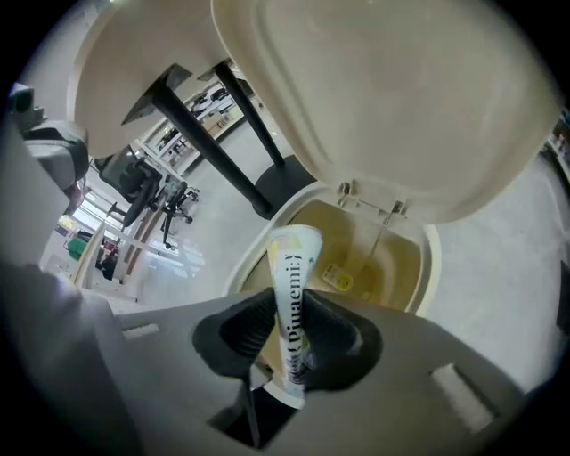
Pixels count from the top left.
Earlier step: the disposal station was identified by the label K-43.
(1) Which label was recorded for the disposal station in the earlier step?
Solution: The disposal station was recorded with the label K-43.
(2) Between the spot at (287, 308) and the spot at (281, 174), what's closest to the camera? Answer in a sentence.
Solution: Between the spot at (281, 174) and the spot at (287, 308), the nearer to the camera turns out to be the spot at (287, 308).
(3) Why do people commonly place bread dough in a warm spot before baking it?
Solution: Warmth helps the yeast become active so that the dough rises.
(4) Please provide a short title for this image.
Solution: Gripper Holding Container Over Open Bin
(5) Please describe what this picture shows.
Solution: A gripper with dark fingers holds a crushed white container with printed lettering above an open, cream-coloured bin in an indoor workspace.
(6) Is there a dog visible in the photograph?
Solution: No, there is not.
